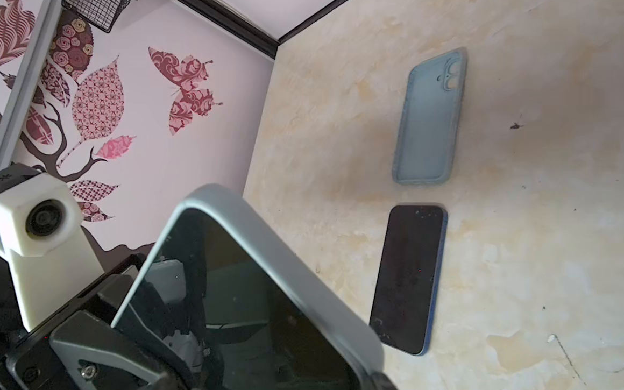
Query: Along the optical axis, what's the offset from point <2, 368> to point <100, 189>? I need it in centimetres.
Result: 48.6
Query: Which one is closer to the lens, point <618, 245> or point <513, 107>, in this image?
Result: point <618, 245>
Query: What's the camera's distance to point <459, 321>? I need it in centimetres.
Result: 36.3
Query: Find the distance between point <513, 107> and point <2, 368>. I need it in centimetres.
Result: 44.9
Query: How far is point <19, 24> located from point <618, 245>? I need it in centimetres.
Result: 85.9
